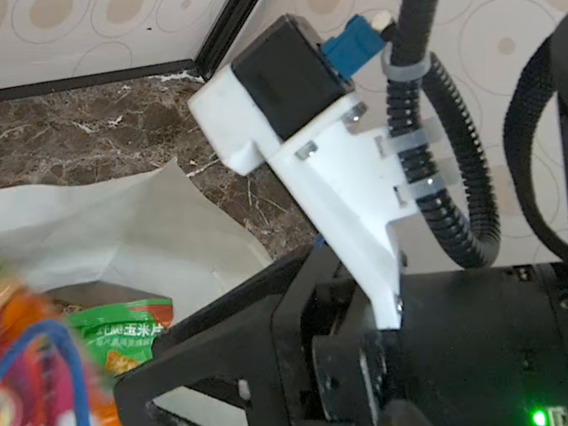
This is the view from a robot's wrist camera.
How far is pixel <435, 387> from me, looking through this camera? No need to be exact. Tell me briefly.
The range from the camera to pixel <435, 387> is 176 millimeters.
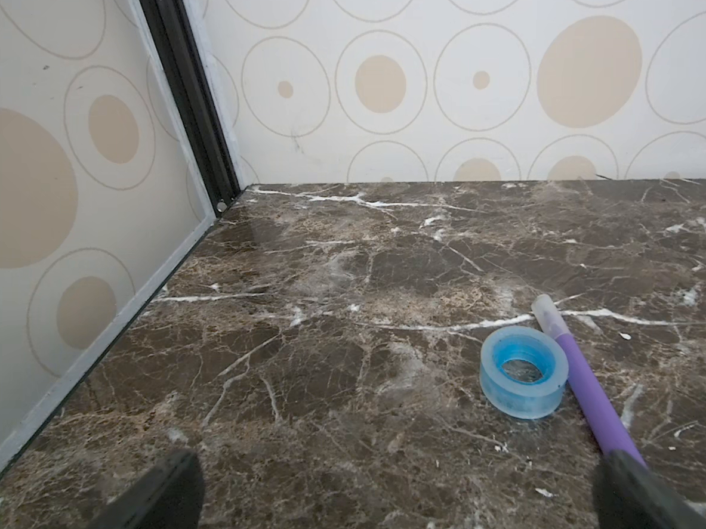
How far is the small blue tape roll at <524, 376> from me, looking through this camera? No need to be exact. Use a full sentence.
The range from the camera to the small blue tape roll at <524, 376> is 233 millimeters.
